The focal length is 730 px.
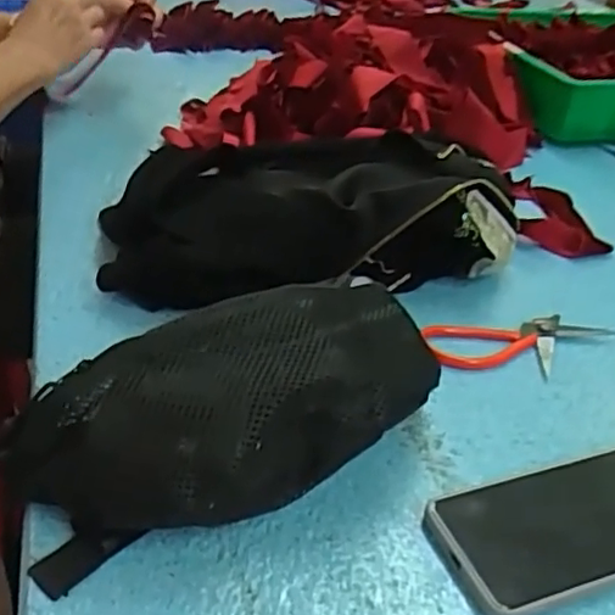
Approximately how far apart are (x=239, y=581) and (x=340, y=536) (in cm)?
6.3

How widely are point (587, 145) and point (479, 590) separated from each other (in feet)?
2.252

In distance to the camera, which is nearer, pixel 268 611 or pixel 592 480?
pixel 268 611

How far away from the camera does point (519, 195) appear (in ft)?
2.578

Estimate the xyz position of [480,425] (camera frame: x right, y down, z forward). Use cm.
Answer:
(11.4, 7.8, 49.4)

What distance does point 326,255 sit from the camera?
56.0 cm

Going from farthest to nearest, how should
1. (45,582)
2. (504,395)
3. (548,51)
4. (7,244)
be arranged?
(548,51)
(7,244)
(504,395)
(45,582)

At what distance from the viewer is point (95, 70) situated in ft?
3.136

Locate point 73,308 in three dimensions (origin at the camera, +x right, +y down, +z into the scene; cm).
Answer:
(-18.3, 0.1, 56.2)

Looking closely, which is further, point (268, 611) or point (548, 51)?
point (548, 51)

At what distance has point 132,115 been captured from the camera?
0.887m

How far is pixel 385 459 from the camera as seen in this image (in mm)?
457

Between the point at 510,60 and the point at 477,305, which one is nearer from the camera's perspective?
the point at 477,305

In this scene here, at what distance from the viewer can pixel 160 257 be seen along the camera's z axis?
0.550m

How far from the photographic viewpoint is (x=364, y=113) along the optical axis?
73.5cm

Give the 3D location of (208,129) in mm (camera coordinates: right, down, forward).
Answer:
(-108, -194, 795)

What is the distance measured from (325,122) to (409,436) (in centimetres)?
38.9

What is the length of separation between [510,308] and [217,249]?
246mm

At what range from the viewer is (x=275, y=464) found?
37.6cm

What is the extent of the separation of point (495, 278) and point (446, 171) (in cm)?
10.5

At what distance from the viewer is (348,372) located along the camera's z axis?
15.41 inches

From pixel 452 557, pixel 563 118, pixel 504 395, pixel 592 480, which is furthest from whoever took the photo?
pixel 563 118

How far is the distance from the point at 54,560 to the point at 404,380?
8.29 inches
